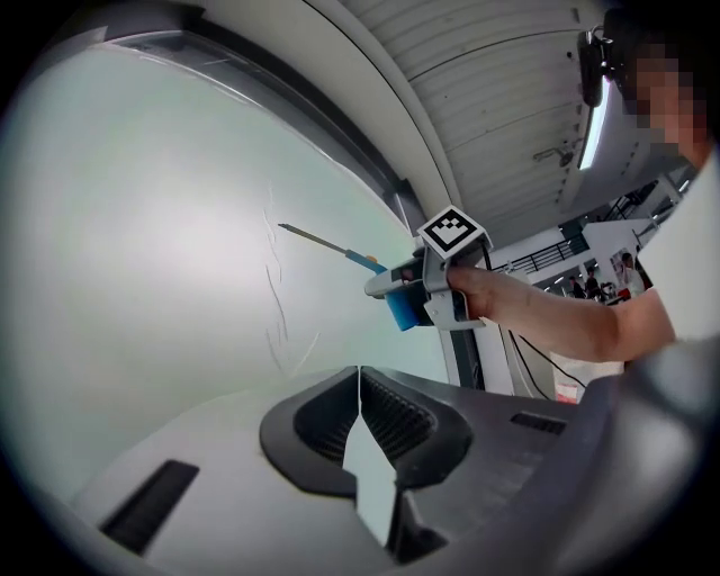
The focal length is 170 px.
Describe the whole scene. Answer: A wide fisheye view looks past a grey and black gripper towards a large pale surface with some thin curved marks on it. On the right, a person with a blurred-out face reaches in with a device carrying a black-and-white tag and holding a thin, blue-handled tool. Behind them is an indoor space with a light-coloured ceiling, a bright strip light, a railing and a few people in the distance.
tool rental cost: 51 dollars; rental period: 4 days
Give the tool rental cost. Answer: The tool rental cost is 51 dollars.
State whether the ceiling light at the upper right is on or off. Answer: Switched on
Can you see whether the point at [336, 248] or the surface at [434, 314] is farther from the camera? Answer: That's the point at [336, 248].
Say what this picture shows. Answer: A fisheye view from a gripper shows a person's arm with another hand-held device, marked with a black-and-white square tag, holding a thin tool with a blue handle near a pale, smooth surface.
